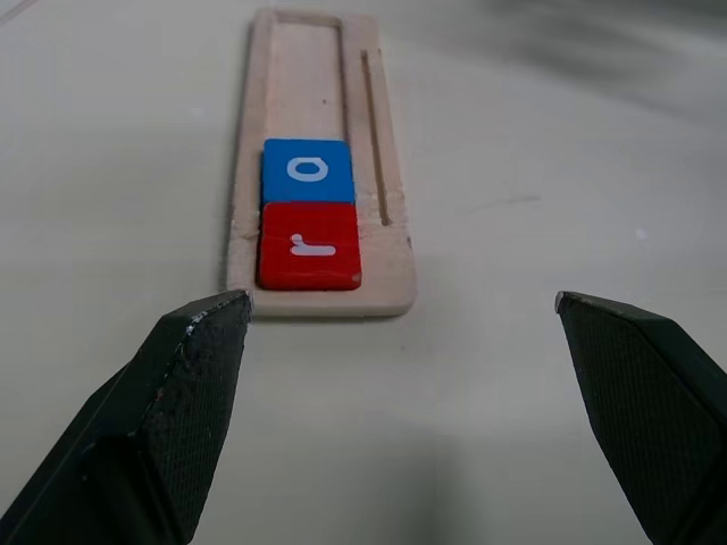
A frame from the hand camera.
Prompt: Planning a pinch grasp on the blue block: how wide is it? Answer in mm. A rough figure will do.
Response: 32 millimeters

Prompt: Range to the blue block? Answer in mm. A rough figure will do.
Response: 163 millimeters

